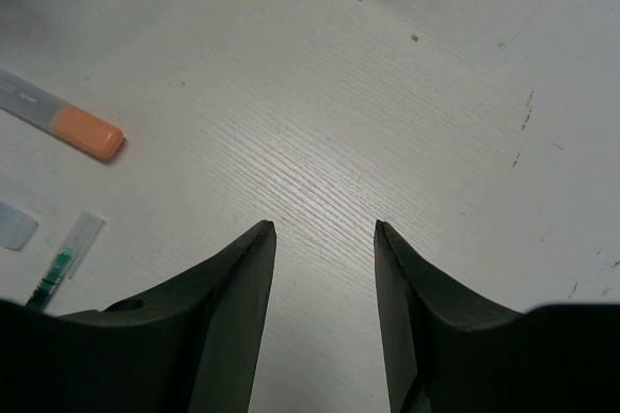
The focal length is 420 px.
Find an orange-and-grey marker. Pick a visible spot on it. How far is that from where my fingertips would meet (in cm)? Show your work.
Where the fingertips would meet: pixel (324, 232), depth ≈ 14.9 cm
Orange-and-grey marker: pixel (34, 105), depth ≈ 28.6 cm
Ahead = object depth − fingertip depth = 28.6 − 14.9 = 13.7 cm
Right of the fingertips ≈ -20.7 cm
Down from the fingertips ≈ -7.2 cm
Distance = √(ahead² + right² + down²) = √(13.7² + (-20.7)² + (-7.2)²) = 25.8 cm
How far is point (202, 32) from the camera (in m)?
0.328
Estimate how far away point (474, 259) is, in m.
0.302
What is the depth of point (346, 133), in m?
0.317
